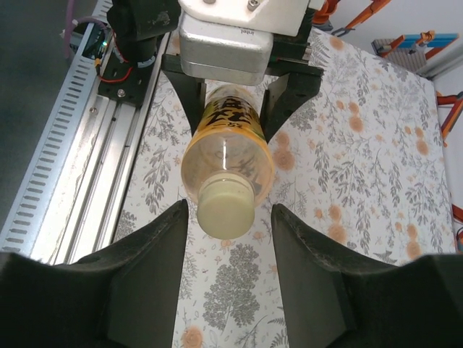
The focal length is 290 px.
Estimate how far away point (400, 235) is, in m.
0.587
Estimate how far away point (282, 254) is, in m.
0.114
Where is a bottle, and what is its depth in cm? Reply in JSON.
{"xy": [227, 163], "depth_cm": 16.9}
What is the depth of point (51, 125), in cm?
41.4
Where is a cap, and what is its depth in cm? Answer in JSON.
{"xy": [226, 202], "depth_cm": 14.0}
